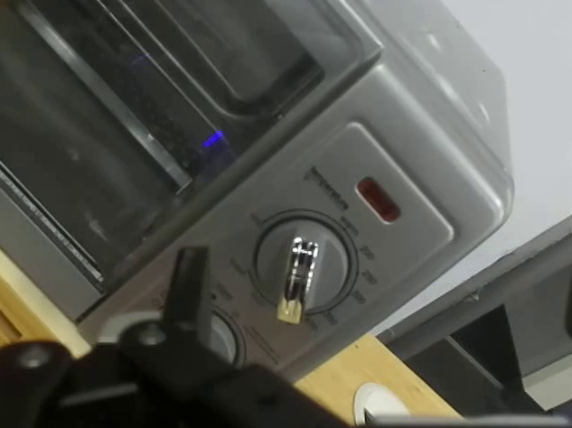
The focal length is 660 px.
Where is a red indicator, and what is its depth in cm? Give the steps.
Position in the image: (378, 200)
Edge pixels: (361, 180), (396, 219)
Size in pixels = √((396 - 361)² + (219 - 180)²) = 52 px
Physical size ≈ 2.0 cm
Depth = focal length × physical size / size in pixels = 660 × 2.0 / 52 = 25.4 cm
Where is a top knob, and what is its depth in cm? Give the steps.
Position in the image: (300, 266)
Edge pixels: (279, 225), (324, 307)
Size in pixels = √((324 - 279)² + (307 - 225)²) = 94 px
Physical size ≈ 3.7 cm
Depth = focal length × physical size / size in pixels = 660 × 3.7 / 94 = 26.0 cm
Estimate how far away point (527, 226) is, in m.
0.78
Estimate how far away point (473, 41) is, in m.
0.39
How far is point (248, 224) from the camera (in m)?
0.26
